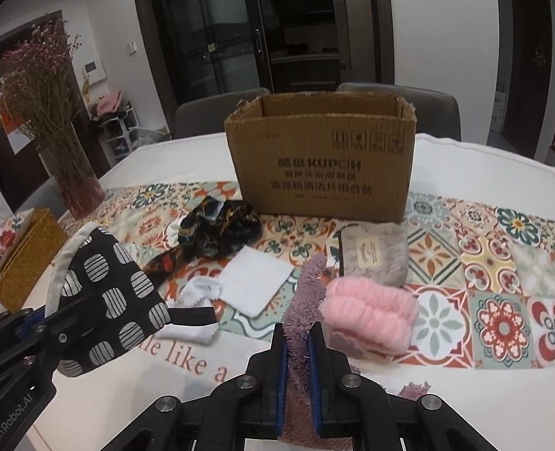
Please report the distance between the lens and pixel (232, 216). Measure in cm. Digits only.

32.6

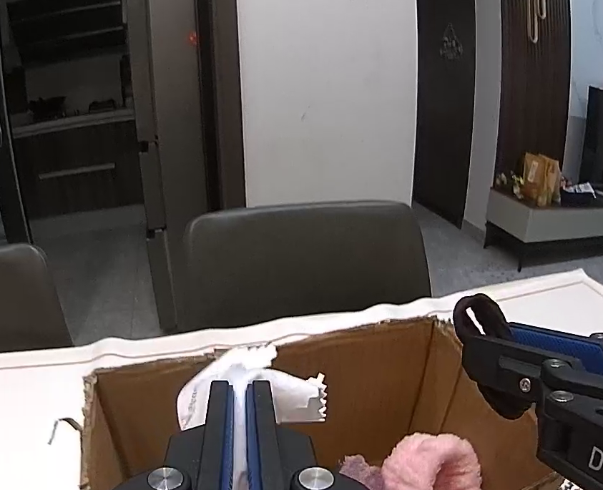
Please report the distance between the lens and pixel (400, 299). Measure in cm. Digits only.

66.7

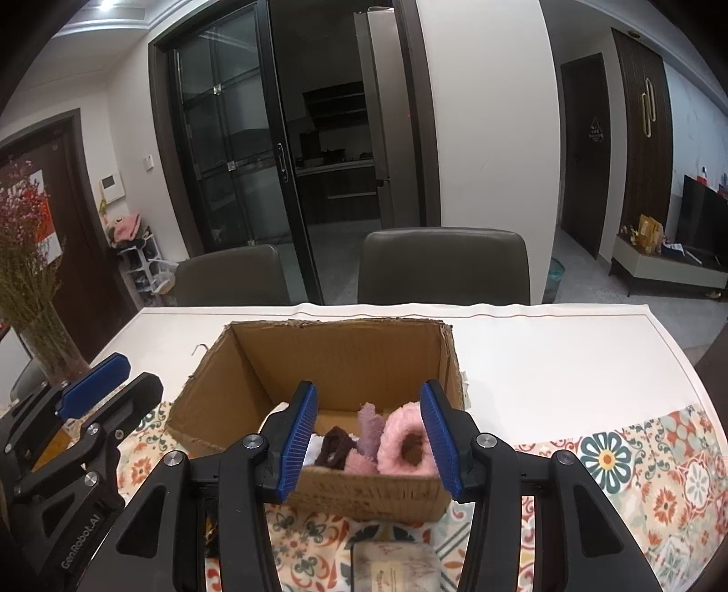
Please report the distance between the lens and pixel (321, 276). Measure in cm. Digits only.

231.8

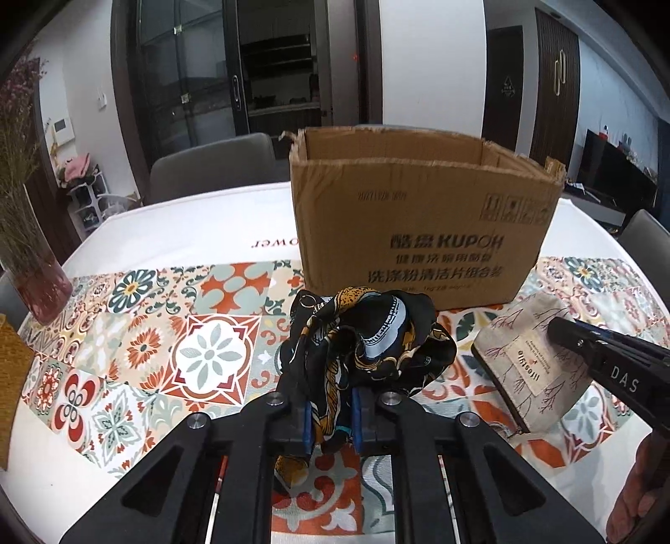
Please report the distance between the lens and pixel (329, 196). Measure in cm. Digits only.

15.8

